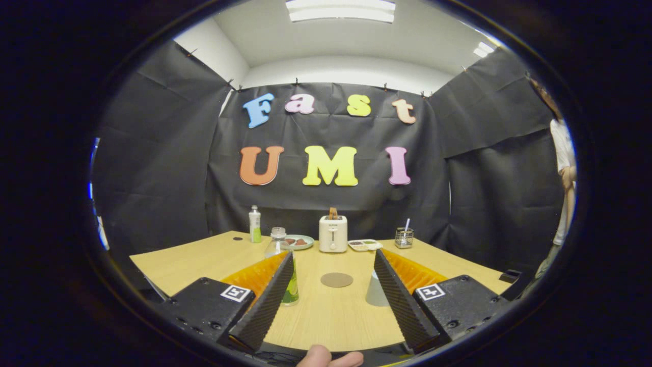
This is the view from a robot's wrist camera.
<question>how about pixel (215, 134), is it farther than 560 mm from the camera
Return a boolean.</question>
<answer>true</answer>
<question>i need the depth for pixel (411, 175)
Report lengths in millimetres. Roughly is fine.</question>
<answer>1035 mm</answer>
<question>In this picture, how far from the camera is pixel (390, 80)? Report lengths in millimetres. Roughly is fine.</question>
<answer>1179 mm</answer>
